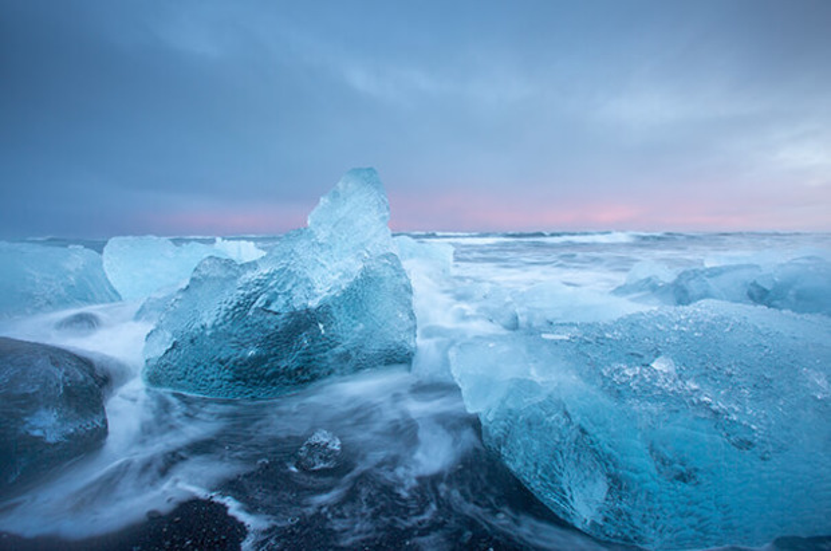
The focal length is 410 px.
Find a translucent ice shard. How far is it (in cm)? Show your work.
Position in the image: (292, 306)
Edges: (148, 381), (394, 255)
Span in the image = √((394 - 148)² + (381 - 255)²) = 276 px
True span ≈ 107.0 cm
Depth = focal length · true span / span in the image = 410 · 107.0 / 276 = 158.9 cm
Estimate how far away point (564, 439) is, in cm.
100.2
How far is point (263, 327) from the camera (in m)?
1.498
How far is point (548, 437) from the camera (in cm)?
102.3
